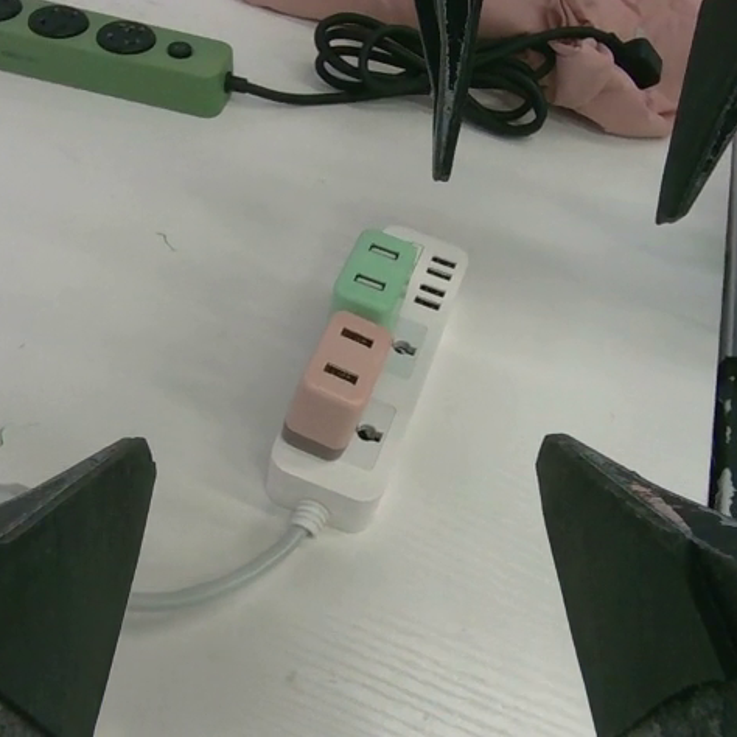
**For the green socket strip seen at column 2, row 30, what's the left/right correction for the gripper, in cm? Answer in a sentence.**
Laterally, the green socket strip seen at column 2, row 30 lies away from the gripper tips by 21.5 centimeters left.

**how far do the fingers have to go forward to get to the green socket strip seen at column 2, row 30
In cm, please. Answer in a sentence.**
Only counting the approach direction, the green socket strip seen at column 2, row 30 is forward of the fingertip plane by 34.6 centimeters.

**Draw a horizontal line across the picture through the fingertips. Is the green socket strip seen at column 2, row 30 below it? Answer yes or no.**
No.

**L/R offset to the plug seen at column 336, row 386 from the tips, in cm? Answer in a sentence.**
The left/right displacement of the plug seen at column 336, row 386 relative to the tool tip is 0.4 centimeters left.

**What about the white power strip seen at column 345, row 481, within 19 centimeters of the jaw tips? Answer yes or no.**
yes

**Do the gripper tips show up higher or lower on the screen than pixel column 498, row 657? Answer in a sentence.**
The gripper tips are higher in the picture.

